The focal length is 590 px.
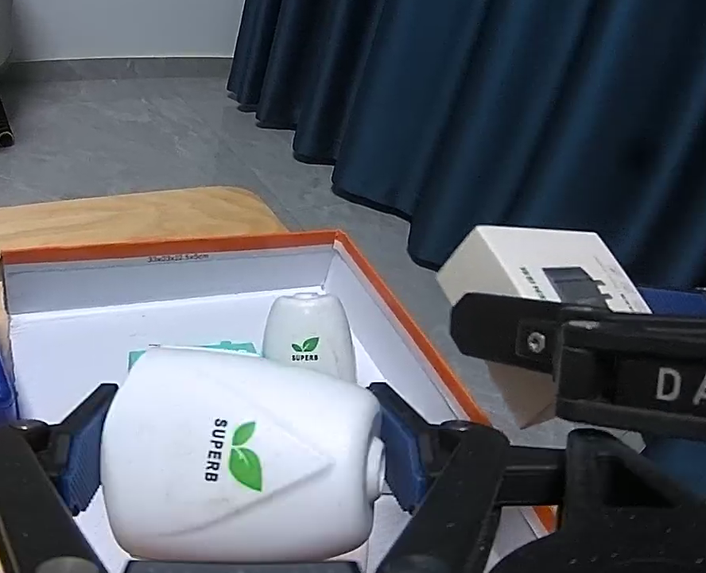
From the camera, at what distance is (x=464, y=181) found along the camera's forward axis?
113.7 centimetres

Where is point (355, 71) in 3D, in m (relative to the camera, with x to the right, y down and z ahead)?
(0.018, -0.518, 1.362)

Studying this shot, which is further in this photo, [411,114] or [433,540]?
[411,114]

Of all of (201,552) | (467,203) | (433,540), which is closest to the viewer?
(433,540)

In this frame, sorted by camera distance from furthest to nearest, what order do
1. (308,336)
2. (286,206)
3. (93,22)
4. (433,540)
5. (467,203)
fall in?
(93,22)
(286,206)
(467,203)
(308,336)
(433,540)

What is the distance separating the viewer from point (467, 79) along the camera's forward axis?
1107 millimetres

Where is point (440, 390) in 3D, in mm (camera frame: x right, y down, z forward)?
(50, 59, 329)

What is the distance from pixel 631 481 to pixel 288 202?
4.181ft

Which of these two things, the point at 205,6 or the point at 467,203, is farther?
the point at 205,6

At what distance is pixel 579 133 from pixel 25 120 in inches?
51.32

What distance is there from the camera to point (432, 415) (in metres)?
0.33

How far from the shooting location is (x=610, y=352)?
0.336ft

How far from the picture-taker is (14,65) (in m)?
1.42

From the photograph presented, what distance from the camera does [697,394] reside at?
8.7 centimetres

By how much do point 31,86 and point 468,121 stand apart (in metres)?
1.25

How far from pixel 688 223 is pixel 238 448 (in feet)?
3.12

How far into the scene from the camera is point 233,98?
5.687 ft

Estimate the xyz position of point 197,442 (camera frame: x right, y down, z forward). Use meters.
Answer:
(-0.030, 0.031, 0.109)

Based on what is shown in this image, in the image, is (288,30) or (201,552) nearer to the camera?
(201,552)

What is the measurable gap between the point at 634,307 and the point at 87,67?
1.76 m

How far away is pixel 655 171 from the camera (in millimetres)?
873

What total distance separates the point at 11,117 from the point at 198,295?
1.29 meters

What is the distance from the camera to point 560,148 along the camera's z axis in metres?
0.94
